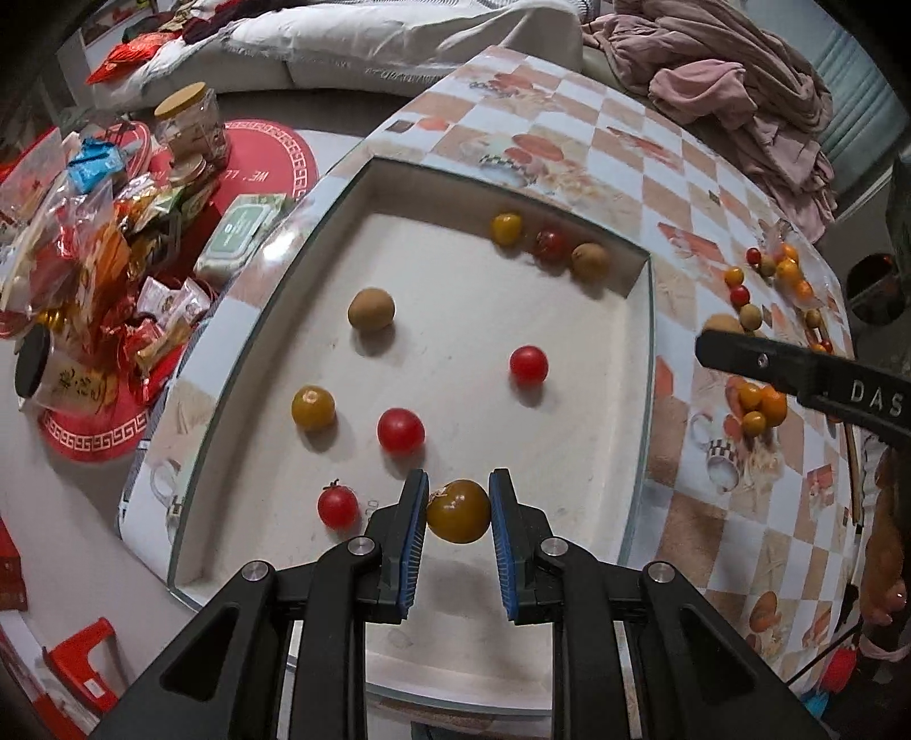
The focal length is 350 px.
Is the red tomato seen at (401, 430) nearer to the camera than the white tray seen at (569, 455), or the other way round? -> The red tomato.
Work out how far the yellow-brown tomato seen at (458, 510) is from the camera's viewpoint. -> Approximately 11.0 cm.
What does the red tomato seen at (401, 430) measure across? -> Approximately 2.3 cm.
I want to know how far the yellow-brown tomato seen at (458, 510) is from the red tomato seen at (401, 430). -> Approximately 6.0 cm.
